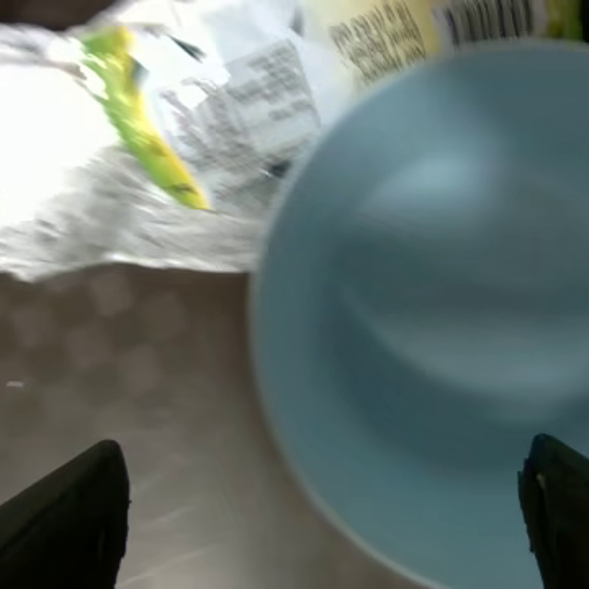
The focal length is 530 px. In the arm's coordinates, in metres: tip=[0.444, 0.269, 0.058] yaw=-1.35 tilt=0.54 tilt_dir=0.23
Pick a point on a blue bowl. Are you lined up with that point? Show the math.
Blue bowl: pixel (537, 275)
Where the gripper would land: (315, 464)
Offset right in the image ~ 0.066 m
Offset up in the image ~ 0.047 m
Image right, in the arm's axes = (cos(yaw), sin(yaw)) = (cos(-1.35), sin(-1.35)) = (0.219, -0.976)
Image up, in the arm's axes = (-sin(yaw), cos(yaw)) = (0.976, 0.219)
Move = offset right * image right + offset up * image up = 0.066 * (0.219, -0.976) + 0.047 * (0.976, 0.219) = (0.060, -0.054) m
Target = tip + move = (0.444, 0.269) + (0.060, -0.054) = (0.504, 0.215) m
Distance to move = sqrt(0.060**2 + (-0.054)**2) = 0.081 m
Lined up (within 0.02 m)? 0.081 >= 0.02, so no
